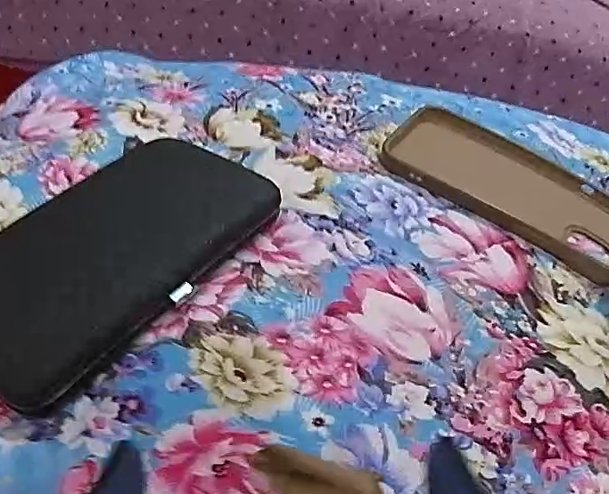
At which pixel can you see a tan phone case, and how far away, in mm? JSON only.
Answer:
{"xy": [505, 193], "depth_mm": 292}

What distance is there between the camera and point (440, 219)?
0.268 m

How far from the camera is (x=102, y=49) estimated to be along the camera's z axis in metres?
0.874

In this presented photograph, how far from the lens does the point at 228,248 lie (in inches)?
8.93

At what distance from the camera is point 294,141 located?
30.0cm

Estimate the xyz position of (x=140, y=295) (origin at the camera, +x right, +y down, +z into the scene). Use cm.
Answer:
(-5.9, 1.7, 19.3)

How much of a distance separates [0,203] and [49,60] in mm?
784

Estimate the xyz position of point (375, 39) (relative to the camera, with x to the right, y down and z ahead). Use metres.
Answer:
(0.116, -0.337, 0.844)

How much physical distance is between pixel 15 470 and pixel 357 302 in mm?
143

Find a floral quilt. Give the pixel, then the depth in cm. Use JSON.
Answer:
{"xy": [193, 371], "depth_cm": 18.4}

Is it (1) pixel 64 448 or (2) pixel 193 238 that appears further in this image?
(2) pixel 193 238

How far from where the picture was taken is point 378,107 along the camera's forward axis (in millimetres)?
345

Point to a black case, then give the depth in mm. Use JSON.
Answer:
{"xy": [105, 273], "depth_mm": 197}

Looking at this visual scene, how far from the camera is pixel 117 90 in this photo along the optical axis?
12.98 inches

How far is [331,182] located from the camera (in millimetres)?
277

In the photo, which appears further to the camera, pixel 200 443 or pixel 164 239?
pixel 164 239

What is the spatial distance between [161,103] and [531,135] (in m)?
0.237

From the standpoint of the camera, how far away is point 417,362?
202 millimetres

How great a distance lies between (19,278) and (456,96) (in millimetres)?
306
